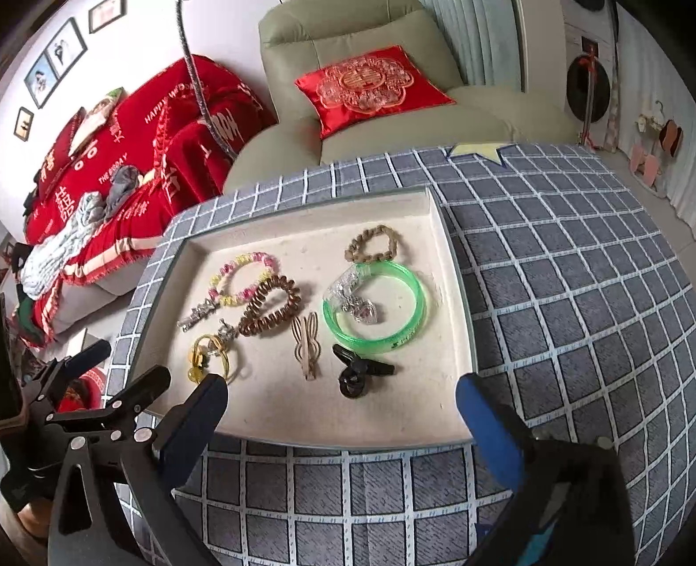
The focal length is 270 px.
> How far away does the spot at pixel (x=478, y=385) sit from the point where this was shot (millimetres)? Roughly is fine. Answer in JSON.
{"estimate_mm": 91}
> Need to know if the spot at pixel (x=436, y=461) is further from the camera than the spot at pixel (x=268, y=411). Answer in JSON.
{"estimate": false}
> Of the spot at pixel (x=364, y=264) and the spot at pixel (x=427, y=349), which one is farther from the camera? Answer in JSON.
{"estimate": "spot at pixel (x=364, y=264)"}
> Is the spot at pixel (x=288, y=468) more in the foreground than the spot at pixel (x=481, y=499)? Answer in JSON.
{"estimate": false}
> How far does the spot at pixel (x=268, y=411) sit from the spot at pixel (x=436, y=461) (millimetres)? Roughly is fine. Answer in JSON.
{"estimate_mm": 121}
